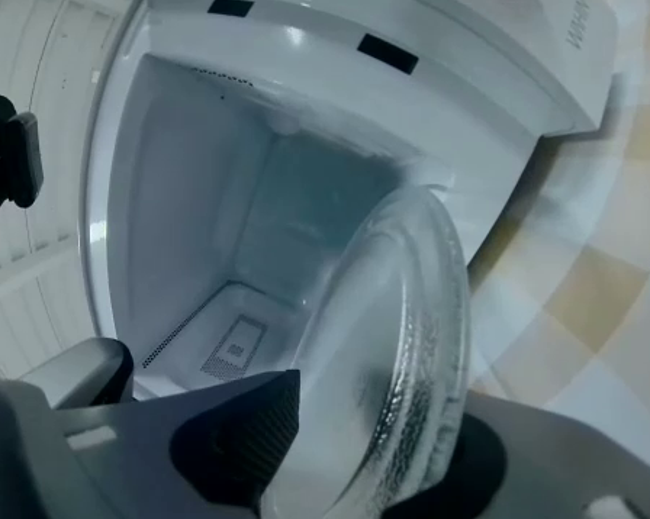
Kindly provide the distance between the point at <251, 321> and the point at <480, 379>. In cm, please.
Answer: Best guess: 35.3 cm.
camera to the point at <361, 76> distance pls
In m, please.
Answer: I'd estimate 0.073 m.
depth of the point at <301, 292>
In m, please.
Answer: Roughly 0.406 m.
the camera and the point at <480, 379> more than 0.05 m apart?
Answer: yes
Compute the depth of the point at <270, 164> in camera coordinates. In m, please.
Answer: Looks like 0.323 m.
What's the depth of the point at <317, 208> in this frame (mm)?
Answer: It's about 347 mm away.
